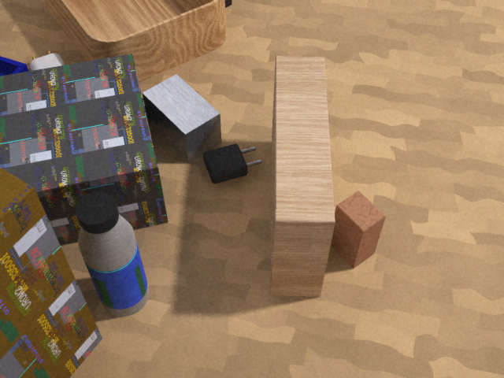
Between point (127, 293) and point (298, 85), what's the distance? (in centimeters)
~23.8 centimeters.
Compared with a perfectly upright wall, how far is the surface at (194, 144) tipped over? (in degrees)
~0 degrees.
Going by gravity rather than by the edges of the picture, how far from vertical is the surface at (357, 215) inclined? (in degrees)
~90 degrees.
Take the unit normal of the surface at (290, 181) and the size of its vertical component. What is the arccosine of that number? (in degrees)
~0 degrees.
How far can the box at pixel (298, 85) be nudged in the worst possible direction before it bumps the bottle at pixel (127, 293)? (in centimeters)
~11.2 centimeters.
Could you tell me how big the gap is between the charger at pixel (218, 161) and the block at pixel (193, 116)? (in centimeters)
~0.7 centimeters.
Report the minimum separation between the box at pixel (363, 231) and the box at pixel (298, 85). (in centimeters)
~1.1 centimeters.
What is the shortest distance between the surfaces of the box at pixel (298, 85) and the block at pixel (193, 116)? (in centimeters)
~5.5 centimeters.
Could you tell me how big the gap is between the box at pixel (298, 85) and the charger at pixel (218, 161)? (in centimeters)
~1.0 centimeters.
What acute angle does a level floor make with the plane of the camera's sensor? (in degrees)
~37 degrees.
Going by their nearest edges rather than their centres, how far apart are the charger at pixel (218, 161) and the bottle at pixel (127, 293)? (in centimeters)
~12.5 centimeters.
